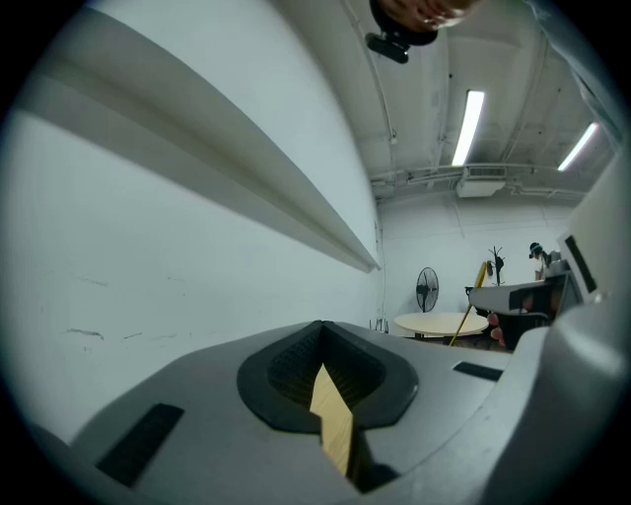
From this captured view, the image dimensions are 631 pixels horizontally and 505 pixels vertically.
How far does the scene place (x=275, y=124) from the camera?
32.5 cm

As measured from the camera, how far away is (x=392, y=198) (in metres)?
3.212

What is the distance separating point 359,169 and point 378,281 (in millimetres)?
2209

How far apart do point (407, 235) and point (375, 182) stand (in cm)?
132.5

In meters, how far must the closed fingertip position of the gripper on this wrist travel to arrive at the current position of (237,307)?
0.380

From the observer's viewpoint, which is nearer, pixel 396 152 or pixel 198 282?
pixel 198 282

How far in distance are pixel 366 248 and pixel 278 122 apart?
4.106 ft

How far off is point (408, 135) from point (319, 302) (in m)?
2.586

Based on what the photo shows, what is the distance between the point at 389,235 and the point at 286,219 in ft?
10.023

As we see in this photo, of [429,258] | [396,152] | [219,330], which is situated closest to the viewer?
[219,330]

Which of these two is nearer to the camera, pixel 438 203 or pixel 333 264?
pixel 333 264

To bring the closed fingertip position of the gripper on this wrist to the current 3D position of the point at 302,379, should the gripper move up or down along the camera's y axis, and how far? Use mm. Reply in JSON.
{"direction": "down", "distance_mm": 28}

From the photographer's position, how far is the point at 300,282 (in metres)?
0.679

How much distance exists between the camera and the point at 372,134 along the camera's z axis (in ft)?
5.469

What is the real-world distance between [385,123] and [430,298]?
113.31 inches

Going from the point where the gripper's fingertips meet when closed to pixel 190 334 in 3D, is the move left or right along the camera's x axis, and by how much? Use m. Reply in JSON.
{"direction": "left", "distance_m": 0.303}

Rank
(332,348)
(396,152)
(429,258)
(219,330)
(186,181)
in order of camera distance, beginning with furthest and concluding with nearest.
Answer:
(429,258)
(396,152)
(219,330)
(186,181)
(332,348)

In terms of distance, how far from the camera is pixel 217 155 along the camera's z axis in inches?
13.04

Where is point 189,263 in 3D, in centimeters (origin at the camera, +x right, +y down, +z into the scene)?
(-29.4, 2.8, 28.4)

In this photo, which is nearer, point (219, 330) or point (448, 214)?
point (219, 330)

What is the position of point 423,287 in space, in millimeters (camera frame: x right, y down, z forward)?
(1880, 632, 2250)

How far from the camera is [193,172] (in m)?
0.282

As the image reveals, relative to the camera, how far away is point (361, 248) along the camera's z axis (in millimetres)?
1359

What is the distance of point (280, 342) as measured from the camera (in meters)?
0.075

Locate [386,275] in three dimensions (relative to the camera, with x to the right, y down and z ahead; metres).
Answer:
(1.450, 0.495, 2.869)

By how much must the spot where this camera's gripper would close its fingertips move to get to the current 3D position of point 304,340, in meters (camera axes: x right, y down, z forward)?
(-0.016, 0.002, -0.026)

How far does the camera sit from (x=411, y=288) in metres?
2.606
